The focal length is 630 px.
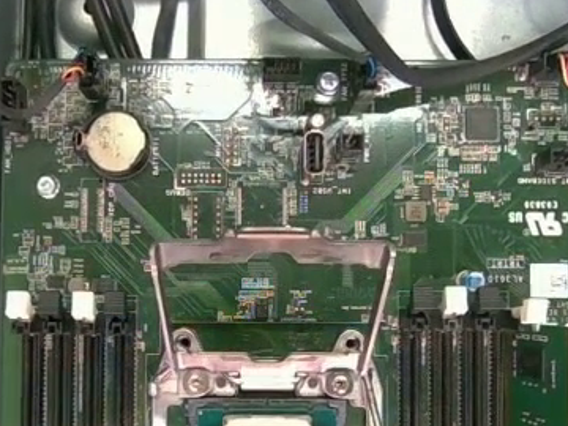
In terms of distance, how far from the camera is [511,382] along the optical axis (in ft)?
0.650

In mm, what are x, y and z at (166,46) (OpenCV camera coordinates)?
(-43, -60, 232)

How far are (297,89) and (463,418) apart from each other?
122 mm

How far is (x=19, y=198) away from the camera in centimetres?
20.7

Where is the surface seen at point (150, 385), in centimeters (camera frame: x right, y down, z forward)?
(-4.3, 5.6, 19.7)

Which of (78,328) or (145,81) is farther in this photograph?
(145,81)

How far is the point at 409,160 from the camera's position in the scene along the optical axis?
0.710 feet

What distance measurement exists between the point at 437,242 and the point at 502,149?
0.039m

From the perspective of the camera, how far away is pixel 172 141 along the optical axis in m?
0.213

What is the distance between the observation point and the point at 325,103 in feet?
0.714

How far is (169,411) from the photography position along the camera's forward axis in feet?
0.649

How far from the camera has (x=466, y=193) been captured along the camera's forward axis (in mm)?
216

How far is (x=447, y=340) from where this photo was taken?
0.204 m

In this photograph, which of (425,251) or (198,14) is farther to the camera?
(198,14)

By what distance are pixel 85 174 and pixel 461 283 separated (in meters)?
0.130

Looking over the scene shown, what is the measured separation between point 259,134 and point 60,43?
3.29 inches
